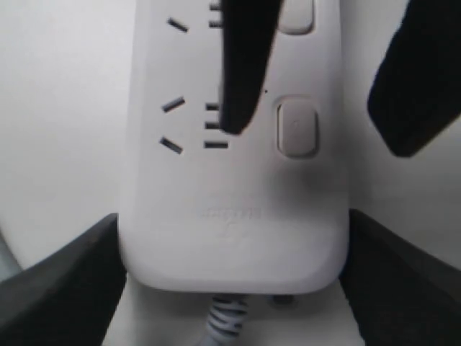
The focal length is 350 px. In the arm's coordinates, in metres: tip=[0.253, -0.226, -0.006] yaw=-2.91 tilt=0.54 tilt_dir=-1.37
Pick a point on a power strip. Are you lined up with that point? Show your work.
Power strip: pixel (230, 209)
Spot straight below the gripper: (234, 251)
Offset right in the picture: about -0.001 m
Offset up in the picture: about 0.013 m
Picture right, in the arm's axes = (cos(yaw), sin(yaw)) = (cos(-2.91), sin(-2.91)) = (-0.973, -0.230)
Picture up, in the arm's axes = (-sin(yaw), cos(yaw)) = (0.230, -0.973)
Move = offset right * picture right + offset up * picture up = -0.001 * (-0.973, -0.230) + 0.013 * (0.230, -0.973) = (0.004, -0.012) m
Target = tip + move = (0.253, -0.226) + (0.004, -0.012) = (0.257, -0.238) m
Distance to move = sqrt(0.004^2 + (-0.012)^2) = 0.013 m
Lined up (within 0.02 m)? 0.013 < 0.02, so yes
